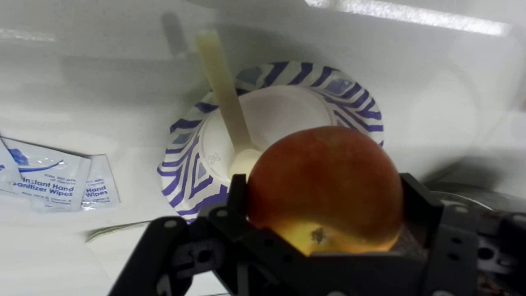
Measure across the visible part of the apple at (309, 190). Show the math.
Real span ~ 6.9 cm
Opposite edges: (248, 193), (402, 187)
Span in the image = sqrt((402 - 248)**2 + (193 - 187)**2) = 154 px
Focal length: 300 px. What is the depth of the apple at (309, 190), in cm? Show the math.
Distance = focal length * real span / span in the image = 300 * 6.9 / 154 = 13.4 cm
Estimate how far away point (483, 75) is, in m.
0.225
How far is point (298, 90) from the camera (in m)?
0.200
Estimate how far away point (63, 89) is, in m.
0.170
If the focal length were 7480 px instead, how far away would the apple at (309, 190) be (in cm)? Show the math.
Distance = focal length * real span / span in the image = 7480 * 6.9 / 154 = 335.1 cm
